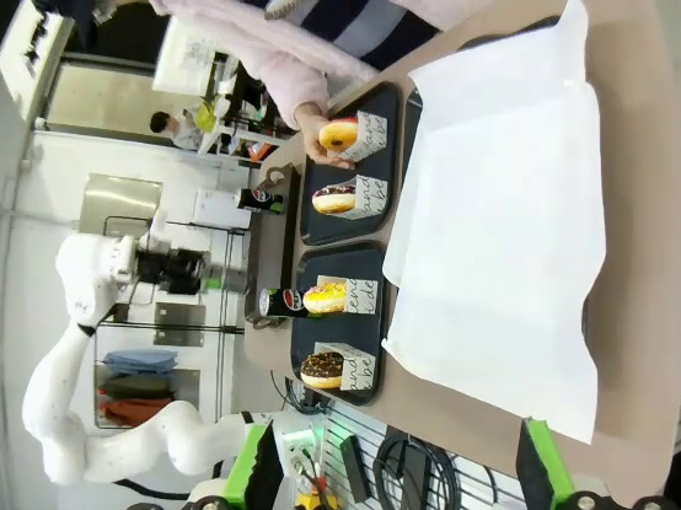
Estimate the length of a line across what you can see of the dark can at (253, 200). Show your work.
Physical size: about 11.2 cm
Opposite edges: (237, 198), (283, 204)
Apparent size = sqrt((283 - 237)^2 + (204 - 198)^2) = 46 px
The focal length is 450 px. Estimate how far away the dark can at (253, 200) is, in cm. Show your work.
Distance = focal length * physical size / apparent size = 450 * 11.2 / 46 = 109.6 cm
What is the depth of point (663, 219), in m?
0.330
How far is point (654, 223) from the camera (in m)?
0.337
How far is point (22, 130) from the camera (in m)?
2.595
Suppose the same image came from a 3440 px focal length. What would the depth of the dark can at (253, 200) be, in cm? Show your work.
Distance = focal length * physical size / apparent size = 3440 * 11.2 / 46 = 837.6 cm
